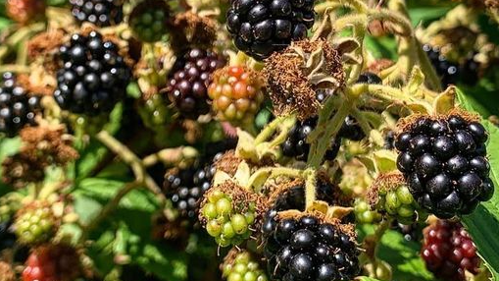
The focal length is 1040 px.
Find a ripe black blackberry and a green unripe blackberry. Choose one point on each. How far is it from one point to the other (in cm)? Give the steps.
Ripe black blackberry: pixel (271, 6), depth ≈ 20.7 cm
Green unripe blackberry: pixel (227, 214), depth ≈ 21.0 cm
Gap across the image ≈ 4.3 cm
Depth gap = 21.0 − 20.7 = 0.3 cm
Straight-line distance = √(gap across the image² + depth gap²) = √(4.3² + 0.3²) = 4.3 cm
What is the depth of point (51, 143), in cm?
26.1
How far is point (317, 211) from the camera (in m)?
0.21
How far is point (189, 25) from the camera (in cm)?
24.6
